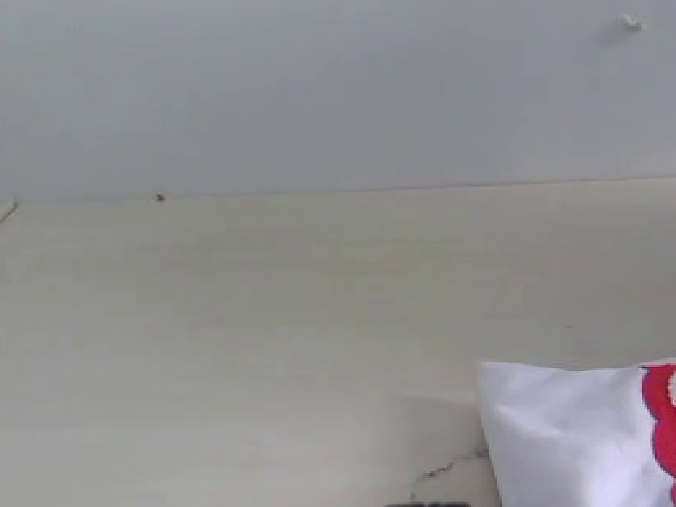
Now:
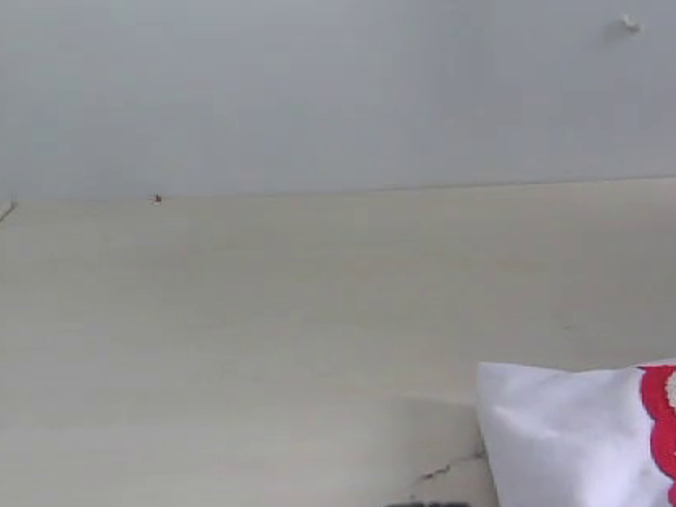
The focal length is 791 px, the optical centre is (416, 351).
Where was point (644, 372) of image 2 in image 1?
[646, 371]
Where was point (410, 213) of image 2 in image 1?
[411, 213]
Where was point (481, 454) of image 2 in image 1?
[483, 453]
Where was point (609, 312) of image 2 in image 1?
[610, 312]
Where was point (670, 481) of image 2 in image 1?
[672, 480]
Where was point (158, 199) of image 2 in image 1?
[161, 199]
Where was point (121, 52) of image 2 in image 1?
[123, 52]
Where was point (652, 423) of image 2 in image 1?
[654, 422]
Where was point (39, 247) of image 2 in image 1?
[41, 247]
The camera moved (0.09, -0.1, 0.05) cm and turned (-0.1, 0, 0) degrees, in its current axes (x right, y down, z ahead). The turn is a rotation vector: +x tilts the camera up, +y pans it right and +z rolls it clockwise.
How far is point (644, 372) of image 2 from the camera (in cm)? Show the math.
In image 1: (646, 371)
Lens distortion: small
Corrected for the turn = (646, 371) rotated by (0.1, 0, 0) degrees = (646, 370)
Shift in x = 646 − 644 = 2 px, too small to triangulate
Estimated depth ≈ 37.8 cm
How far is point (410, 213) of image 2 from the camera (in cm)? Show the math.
In image 1: (411, 213)
Lens distortion: small
Corrected for the turn = (411, 213) rotated by (0.1, 0, 0) degrees = (411, 212)
Shift in x = 411 − 410 = 1 px, too small to triangulate
Estimated depth ≈ 64.6 cm
